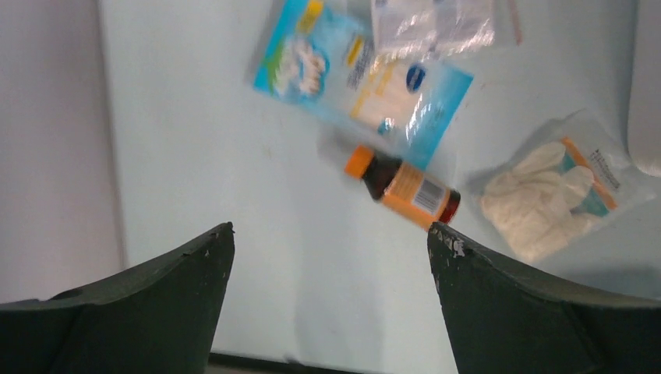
The orange cap sits 0.15 metres from the gripper's fingertips.
